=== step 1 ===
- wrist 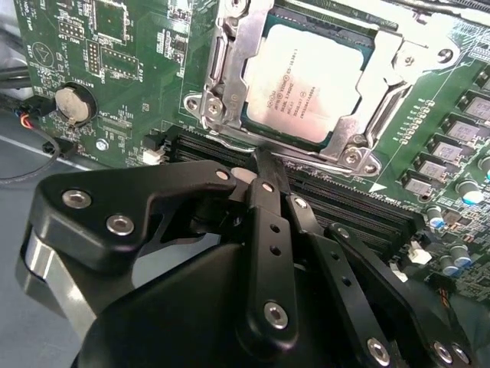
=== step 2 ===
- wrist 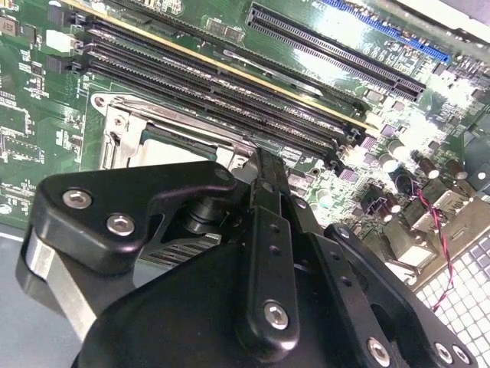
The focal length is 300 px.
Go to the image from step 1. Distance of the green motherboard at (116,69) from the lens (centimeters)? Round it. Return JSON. {"estimate_cm": 15}
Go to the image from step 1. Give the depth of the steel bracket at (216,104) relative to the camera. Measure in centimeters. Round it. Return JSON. {"estimate_cm": 15}
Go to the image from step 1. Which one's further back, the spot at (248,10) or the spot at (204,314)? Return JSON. {"estimate": "spot at (248,10)"}
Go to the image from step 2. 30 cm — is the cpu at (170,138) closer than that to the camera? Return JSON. {"estimate": true}
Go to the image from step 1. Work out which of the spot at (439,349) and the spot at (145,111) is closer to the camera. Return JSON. {"estimate": "spot at (439,349)"}
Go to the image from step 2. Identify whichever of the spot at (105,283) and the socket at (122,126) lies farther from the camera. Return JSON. {"estimate": "socket at (122,126)"}
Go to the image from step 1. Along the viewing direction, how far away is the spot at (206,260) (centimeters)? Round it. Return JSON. {"estimate_cm": 8}
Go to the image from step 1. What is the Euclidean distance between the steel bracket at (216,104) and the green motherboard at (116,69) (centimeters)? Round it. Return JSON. {"estimate_cm": 6}
